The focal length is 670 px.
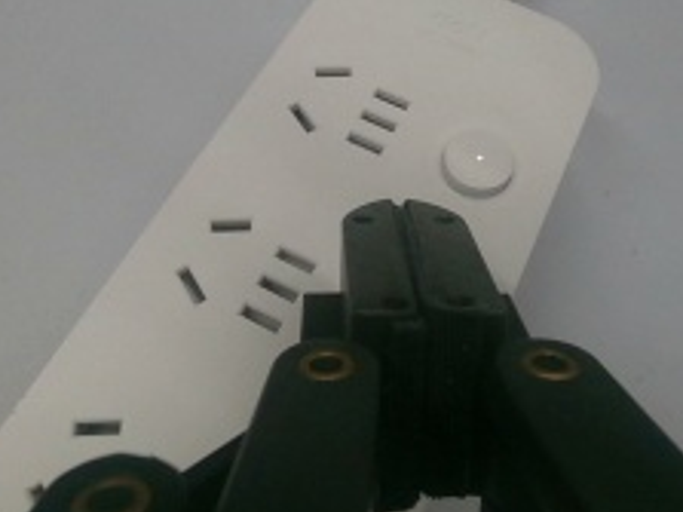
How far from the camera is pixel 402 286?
0.260 feet

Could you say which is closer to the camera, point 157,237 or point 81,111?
point 157,237

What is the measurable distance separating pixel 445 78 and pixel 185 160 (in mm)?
68

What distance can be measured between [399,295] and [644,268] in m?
0.11

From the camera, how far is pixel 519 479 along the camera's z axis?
0.07 metres

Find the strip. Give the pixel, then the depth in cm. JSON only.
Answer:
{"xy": [292, 262], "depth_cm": 12.3}

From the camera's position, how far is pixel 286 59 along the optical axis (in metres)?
0.14

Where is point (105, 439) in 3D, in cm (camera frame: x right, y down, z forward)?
(-3.8, 3.0, 10.8)

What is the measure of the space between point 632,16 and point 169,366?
16.7 centimetres

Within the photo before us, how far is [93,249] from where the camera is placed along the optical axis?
0.15 metres

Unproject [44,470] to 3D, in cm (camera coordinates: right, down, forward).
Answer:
(-4.7, 3.4, 10.6)

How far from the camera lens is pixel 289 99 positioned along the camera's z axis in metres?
0.14

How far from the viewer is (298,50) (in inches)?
5.65

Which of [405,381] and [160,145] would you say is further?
[160,145]

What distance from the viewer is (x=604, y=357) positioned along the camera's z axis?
0.15 meters

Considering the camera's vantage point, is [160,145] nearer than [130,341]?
No

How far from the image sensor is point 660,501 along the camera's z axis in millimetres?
54

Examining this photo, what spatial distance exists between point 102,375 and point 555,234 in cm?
10.9
